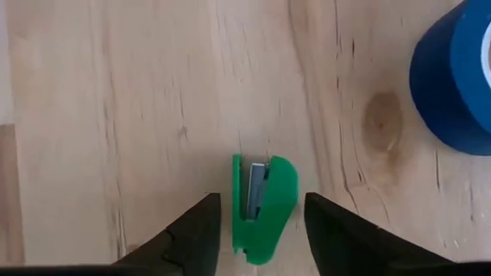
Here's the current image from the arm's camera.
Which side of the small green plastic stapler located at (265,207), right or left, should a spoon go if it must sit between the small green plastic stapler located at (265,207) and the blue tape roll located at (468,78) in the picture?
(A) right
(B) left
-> (A)
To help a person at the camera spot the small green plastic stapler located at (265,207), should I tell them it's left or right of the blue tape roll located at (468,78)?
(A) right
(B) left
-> (B)
